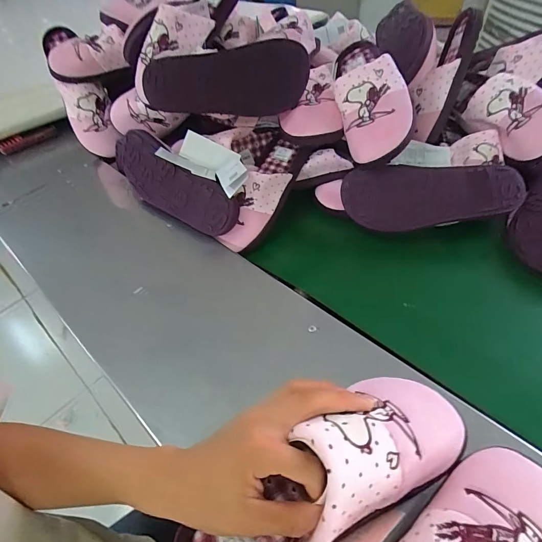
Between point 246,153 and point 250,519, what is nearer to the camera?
point 250,519

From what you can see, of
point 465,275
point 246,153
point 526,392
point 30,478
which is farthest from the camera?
point 246,153

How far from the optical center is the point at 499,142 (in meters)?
0.540

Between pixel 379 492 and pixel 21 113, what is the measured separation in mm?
980

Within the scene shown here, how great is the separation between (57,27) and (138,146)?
1.060 ft

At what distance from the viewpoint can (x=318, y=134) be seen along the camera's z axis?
530mm

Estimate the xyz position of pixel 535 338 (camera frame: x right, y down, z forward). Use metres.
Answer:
(0.327, 0.084, 0.416)

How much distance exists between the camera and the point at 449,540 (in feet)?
0.693

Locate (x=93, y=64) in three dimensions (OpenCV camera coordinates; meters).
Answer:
(-0.316, -0.369, 0.600)

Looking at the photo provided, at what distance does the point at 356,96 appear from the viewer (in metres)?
0.515

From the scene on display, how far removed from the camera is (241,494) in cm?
23.7

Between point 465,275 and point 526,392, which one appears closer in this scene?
point 526,392

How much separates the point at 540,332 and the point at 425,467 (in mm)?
281

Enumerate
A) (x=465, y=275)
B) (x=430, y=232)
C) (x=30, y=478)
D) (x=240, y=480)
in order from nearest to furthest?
(x=240, y=480) < (x=30, y=478) < (x=465, y=275) < (x=430, y=232)

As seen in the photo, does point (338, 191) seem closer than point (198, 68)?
No

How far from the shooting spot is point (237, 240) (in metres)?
0.554

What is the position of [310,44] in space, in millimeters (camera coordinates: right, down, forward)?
(82, -468, 697)

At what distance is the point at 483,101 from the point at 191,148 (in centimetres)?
48.8

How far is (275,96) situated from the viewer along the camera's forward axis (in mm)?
537

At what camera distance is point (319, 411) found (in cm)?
27.0

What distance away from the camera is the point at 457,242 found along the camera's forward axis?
1.736 ft

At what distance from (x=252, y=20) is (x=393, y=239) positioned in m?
0.504

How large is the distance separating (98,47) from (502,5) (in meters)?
1.735
